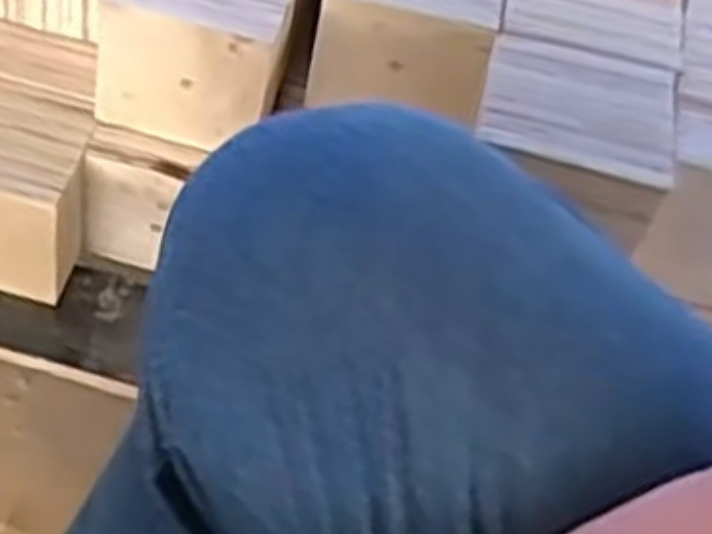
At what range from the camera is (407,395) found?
1.447ft

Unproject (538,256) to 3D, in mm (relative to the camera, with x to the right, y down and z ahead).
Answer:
(64, -4, 467)

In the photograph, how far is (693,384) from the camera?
0.456 meters

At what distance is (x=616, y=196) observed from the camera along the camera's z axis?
0.628 m

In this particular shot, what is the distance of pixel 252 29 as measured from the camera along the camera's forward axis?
0.636 m

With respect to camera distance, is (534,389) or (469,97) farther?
(469,97)

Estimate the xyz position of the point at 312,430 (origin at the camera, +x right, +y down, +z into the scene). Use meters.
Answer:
(-0.015, 0.056, 0.450)

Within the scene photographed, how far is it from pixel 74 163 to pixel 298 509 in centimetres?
29.8

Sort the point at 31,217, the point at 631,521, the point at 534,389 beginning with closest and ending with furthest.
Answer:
the point at 631,521, the point at 534,389, the point at 31,217

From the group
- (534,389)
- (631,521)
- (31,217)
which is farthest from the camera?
(31,217)

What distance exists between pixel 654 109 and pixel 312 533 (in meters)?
0.300

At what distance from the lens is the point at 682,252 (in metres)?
0.676

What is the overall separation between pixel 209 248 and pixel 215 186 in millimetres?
25

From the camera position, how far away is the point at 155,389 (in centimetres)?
51.6

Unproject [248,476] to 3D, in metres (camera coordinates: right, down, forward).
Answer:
(-0.039, 0.075, 0.472)

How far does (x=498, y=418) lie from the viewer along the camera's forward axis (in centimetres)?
43.6

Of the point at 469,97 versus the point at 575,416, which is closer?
the point at 575,416

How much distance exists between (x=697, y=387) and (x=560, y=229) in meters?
0.073

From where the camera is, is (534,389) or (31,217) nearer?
(534,389)

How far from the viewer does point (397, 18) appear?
0.663 meters

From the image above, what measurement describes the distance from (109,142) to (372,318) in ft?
0.979

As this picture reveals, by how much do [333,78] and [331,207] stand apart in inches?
10.20

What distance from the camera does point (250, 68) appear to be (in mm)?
643
